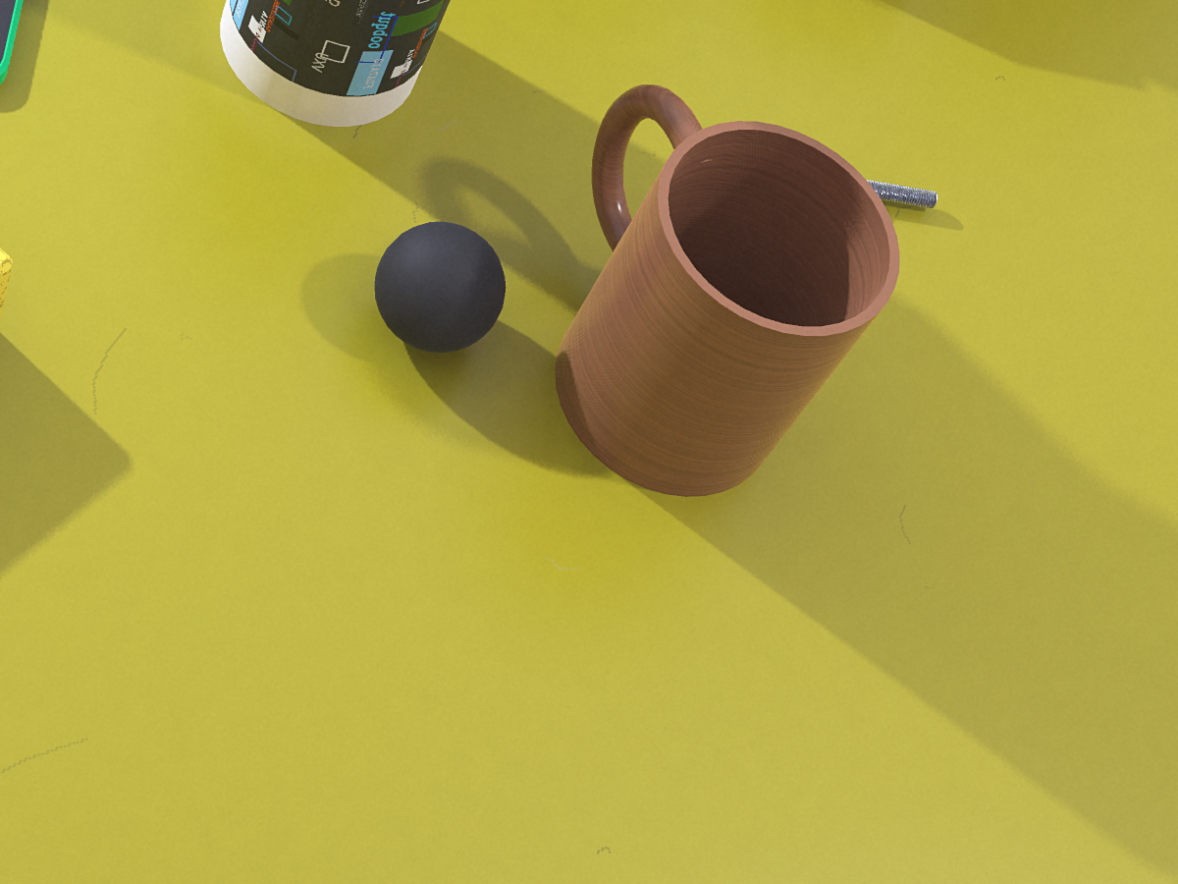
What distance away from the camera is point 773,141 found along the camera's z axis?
659mm

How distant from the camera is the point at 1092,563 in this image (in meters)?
0.73

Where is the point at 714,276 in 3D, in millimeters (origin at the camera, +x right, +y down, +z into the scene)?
(38, -51, 711)

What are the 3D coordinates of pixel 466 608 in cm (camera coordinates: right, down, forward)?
(-3.4, 4.6, 64.6)

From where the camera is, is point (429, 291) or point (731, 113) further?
point (731, 113)

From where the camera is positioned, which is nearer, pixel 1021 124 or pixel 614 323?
pixel 614 323

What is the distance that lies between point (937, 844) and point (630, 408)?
0.497ft

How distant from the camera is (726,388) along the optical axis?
0.64 metres

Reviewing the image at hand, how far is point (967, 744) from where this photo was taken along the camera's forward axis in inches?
26.72

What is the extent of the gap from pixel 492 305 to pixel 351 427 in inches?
2.10

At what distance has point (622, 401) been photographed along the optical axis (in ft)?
2.18

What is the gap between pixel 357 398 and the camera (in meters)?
0.67

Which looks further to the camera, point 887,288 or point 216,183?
point 216,183

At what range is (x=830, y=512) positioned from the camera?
70.6 centimetres

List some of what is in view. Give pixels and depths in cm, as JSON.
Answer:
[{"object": "mug", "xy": [687, 347], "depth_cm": 63.4}]

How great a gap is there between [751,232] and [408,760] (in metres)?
0.19

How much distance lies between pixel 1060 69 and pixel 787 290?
0.678ft

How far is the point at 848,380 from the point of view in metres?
0.73
